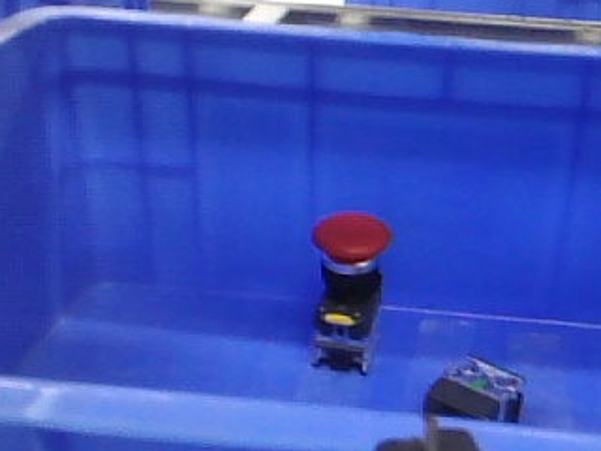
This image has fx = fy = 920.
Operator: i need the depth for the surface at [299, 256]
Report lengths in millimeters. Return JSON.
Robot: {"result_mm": 521}
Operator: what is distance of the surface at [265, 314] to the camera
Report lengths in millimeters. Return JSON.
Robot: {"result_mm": 522}
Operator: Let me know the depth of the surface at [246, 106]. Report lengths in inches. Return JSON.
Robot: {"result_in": 19.2}
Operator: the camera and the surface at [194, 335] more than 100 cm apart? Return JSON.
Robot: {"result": false}
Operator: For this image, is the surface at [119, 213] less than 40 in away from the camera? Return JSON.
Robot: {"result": true}
